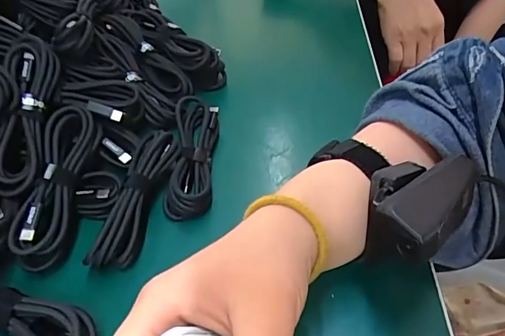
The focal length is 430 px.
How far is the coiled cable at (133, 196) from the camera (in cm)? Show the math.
Edges: (171, 132), (106, 267)
Physical span: about 10.5 cm
Span in pixels = sqrt((171 - 106)^2 + (267 - 132)^2) = 150 px
Depth = focal length * physical span / span in pixels = 430 * 10.5 / 150 = 30.1 cm
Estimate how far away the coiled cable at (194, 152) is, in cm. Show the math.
Edges: (198, 98), (182, 221)
Physical span: about 9.7 cm
Span in pixels = sqrt((198 - 182)^2 + (221 - 98)^2) = 124 px
Depth = focal length * physical span / span in pixels = 430 * 9.7 / 124 = 33.6 cm
